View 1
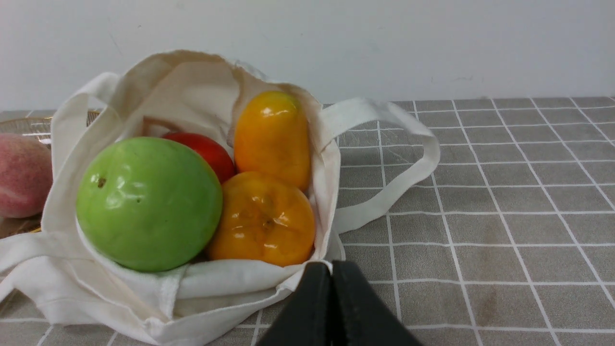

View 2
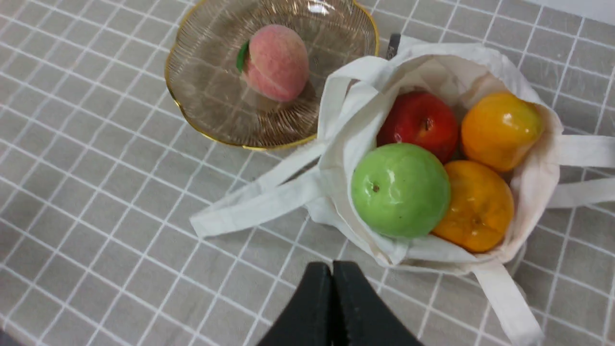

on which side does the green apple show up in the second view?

Right

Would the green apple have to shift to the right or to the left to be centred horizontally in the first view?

Right

